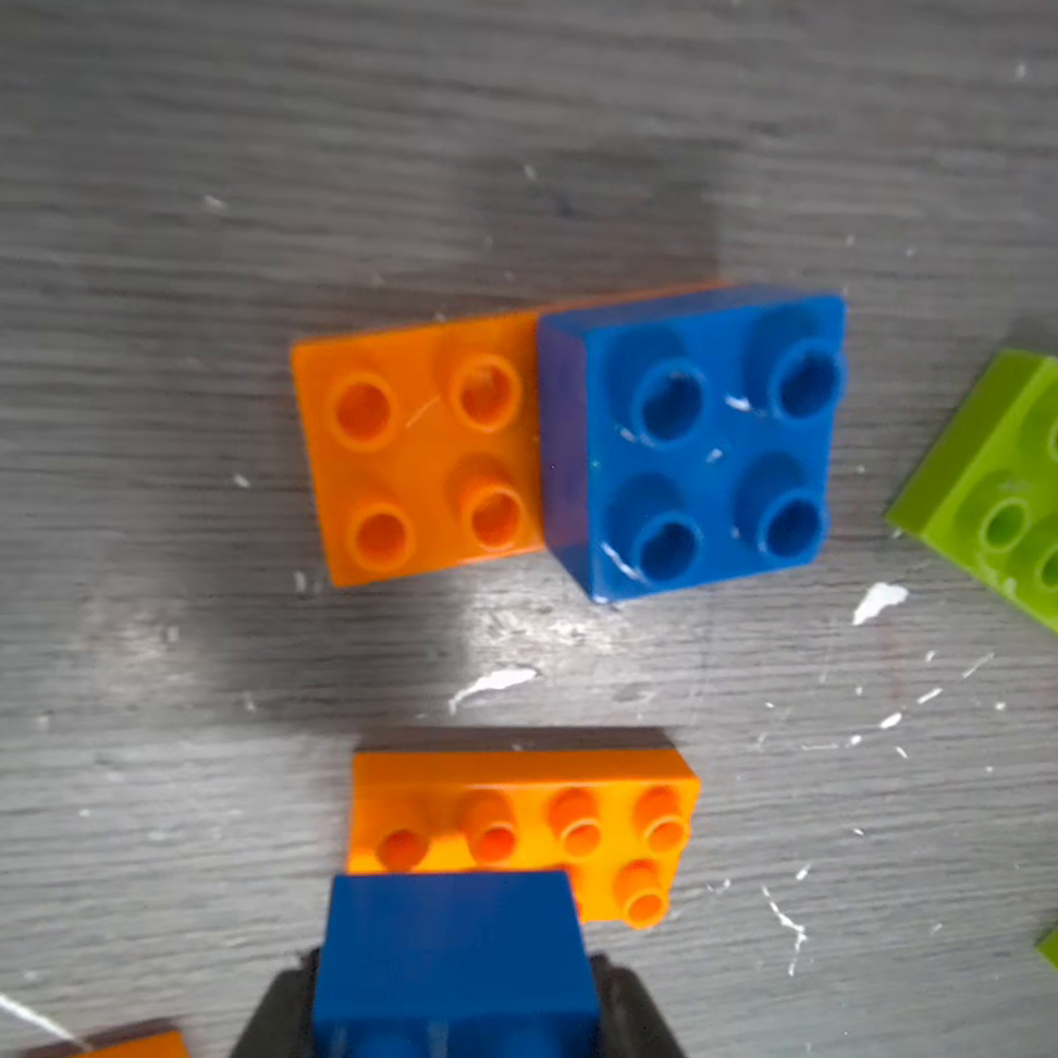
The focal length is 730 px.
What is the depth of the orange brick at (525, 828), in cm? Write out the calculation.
Physical size ≈ 6.0 cm
Endpoints: (350, 817), (690, 840)
Size in pixels = √((690 − 350)² + (840 − 817)²) = 341 px
Distance = focal length × physical size / size in pixels = 730 × 6.0 / 341 = 12.8 cm
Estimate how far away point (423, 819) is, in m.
0.121
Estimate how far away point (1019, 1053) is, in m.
0.211
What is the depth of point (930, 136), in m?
0.105
